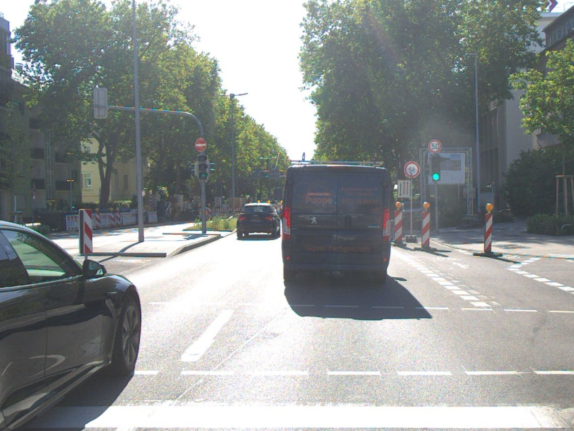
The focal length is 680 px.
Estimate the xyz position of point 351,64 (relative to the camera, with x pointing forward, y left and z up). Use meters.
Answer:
(48.21, -4.64, 10.32)

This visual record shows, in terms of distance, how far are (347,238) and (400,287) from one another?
1.37 metres

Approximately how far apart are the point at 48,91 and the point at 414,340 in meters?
54.6

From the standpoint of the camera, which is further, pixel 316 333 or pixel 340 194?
pixel 340 194

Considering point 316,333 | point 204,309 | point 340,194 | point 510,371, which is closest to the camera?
point 510,371

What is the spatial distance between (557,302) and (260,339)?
5538mm

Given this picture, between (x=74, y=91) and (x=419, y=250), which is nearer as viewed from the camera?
(x=419, y=250)

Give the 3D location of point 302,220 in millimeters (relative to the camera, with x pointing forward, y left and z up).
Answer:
(12080, -283, -85)

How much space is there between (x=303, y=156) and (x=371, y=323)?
14.3ft

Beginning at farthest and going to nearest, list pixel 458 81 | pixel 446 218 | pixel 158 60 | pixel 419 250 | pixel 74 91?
pixel 158 60, pixel 74 91, pixel 458 81, pixel 446 218, pixel 419 250

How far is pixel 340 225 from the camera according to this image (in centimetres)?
1205

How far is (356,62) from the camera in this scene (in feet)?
156

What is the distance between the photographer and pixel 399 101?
46.4 m

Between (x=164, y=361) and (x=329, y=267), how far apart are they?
18.3 ft

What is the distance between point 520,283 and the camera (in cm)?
1332

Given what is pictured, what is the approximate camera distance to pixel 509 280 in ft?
45.0

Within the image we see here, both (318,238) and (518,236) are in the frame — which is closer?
(318,238)

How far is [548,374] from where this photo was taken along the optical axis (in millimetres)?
6100

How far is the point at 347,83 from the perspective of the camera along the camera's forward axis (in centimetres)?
4780

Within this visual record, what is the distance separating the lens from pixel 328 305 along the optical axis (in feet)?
33.7

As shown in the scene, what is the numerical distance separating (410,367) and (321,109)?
4678 centimetres

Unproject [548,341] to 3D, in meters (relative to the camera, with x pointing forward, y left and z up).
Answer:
(7.73, -3.05, -1.39)

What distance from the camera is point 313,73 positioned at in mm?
50920
